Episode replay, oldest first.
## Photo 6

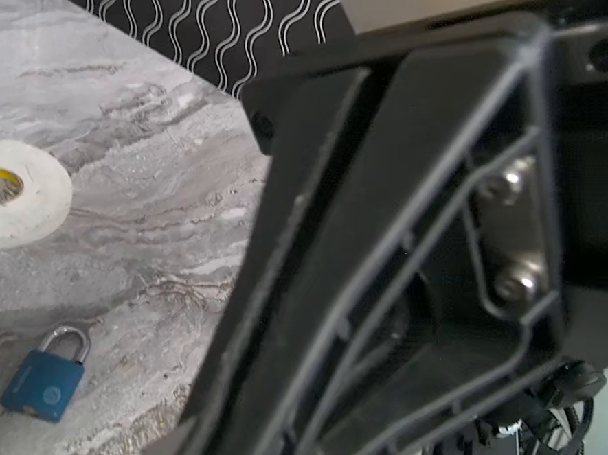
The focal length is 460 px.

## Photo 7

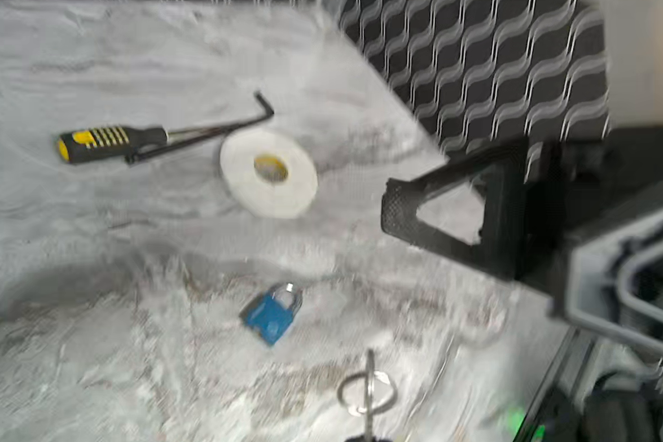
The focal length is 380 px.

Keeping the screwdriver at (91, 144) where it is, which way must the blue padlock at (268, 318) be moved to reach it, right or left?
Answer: left
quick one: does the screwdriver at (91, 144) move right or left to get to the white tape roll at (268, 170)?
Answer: right
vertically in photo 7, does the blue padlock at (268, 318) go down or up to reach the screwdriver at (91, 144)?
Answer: up
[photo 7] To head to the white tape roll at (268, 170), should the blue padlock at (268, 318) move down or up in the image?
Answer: up
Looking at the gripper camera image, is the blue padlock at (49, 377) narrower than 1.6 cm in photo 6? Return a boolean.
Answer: false
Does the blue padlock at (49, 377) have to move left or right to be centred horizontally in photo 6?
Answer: right
